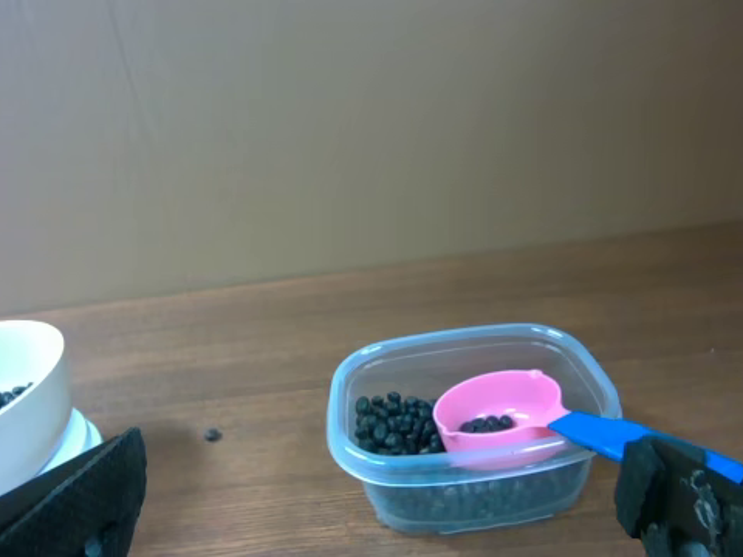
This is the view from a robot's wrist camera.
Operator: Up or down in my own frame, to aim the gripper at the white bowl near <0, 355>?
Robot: down
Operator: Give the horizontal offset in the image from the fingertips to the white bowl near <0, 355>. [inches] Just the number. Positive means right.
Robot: -11.4
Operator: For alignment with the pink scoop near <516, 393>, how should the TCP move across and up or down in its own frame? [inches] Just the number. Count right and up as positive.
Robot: (3.1, -5.0)
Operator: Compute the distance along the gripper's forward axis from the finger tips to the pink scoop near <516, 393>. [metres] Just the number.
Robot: 0.188
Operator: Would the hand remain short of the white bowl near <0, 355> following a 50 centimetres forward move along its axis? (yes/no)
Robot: no
